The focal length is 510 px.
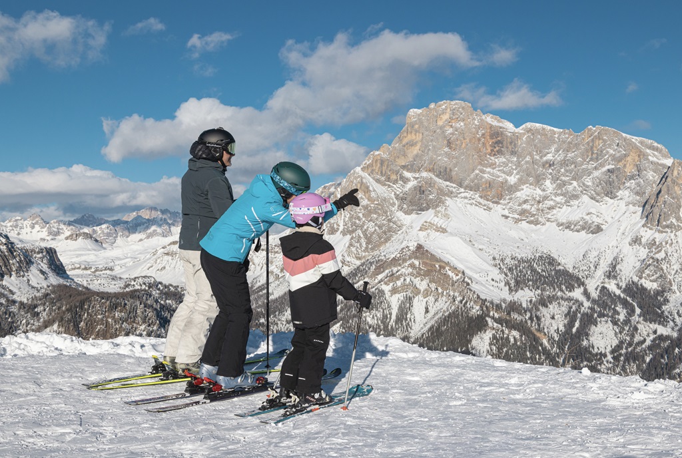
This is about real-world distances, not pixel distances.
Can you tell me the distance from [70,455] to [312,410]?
2.99 m

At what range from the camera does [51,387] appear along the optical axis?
7.98 metres

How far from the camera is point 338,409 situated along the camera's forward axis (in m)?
7.16

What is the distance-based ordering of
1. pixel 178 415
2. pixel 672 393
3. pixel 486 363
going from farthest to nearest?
pixel 486 363, pixel 672 393, pixel 178 415

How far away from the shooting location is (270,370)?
9727mm

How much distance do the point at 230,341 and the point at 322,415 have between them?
1.76 m

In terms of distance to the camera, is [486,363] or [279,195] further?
[486,363]

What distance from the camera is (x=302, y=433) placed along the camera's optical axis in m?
5.93

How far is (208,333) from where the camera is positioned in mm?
8156

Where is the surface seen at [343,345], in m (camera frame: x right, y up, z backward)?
(0.06, -3.05, -13.28)

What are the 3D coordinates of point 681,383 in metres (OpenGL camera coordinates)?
(5.92, -2.69, -8.81)

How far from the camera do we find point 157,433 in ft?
19.1

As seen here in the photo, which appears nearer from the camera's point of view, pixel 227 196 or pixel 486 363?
pixel 227 196

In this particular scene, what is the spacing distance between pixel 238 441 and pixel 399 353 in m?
7.80

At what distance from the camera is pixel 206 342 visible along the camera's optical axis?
25.7ft

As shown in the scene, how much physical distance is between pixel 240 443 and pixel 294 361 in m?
1.89

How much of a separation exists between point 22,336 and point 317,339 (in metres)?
8.71

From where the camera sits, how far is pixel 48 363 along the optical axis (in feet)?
32.3

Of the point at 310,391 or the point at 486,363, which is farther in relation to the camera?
the point at 486,363

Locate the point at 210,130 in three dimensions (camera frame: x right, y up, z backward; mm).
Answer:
(-2196, 1648, -8484)

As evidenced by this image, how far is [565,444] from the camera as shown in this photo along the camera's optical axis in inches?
218

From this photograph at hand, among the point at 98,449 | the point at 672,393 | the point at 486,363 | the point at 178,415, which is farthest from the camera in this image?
the point at 486,363

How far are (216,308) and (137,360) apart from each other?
3.54 meters
